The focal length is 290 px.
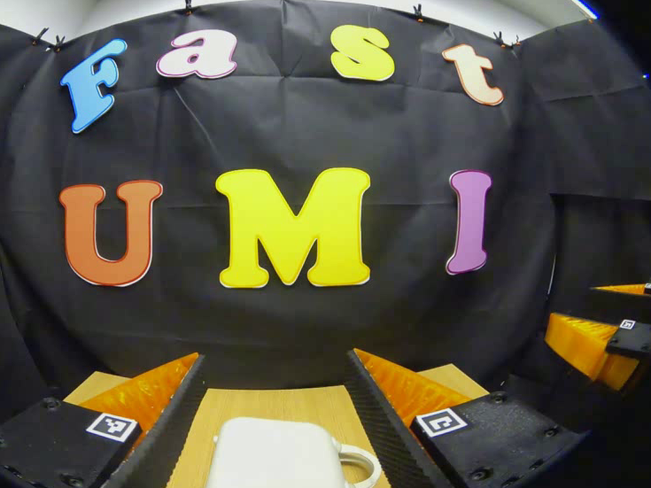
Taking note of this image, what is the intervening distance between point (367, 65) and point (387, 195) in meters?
0.395

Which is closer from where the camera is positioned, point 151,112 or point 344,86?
point 151,112

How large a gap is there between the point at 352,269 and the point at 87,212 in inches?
25.47

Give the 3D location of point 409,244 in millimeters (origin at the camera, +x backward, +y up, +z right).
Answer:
(-640, -1, 199)

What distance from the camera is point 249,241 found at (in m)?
0.571

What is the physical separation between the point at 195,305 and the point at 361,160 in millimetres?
525

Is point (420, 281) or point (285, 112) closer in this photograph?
point (285, 112)

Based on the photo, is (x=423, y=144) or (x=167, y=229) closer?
(x=167, y=229)

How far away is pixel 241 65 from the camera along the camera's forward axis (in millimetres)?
530

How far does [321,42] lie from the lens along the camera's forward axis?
0.560 meters

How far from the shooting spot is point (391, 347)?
690 millimetres

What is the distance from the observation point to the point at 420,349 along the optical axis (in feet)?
2.348

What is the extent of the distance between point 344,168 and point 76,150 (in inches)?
26.31

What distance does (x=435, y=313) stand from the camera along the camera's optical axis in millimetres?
698

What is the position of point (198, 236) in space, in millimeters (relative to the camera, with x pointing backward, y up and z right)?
(-549, 16, -266)

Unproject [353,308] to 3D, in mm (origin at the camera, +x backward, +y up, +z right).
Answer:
(-643, -171, 70)

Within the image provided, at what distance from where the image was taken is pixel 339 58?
1.883 feet

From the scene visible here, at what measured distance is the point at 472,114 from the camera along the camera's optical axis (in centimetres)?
63.8

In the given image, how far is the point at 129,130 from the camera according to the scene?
488 mm

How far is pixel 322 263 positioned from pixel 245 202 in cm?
22.2

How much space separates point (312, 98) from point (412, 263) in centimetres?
49.8
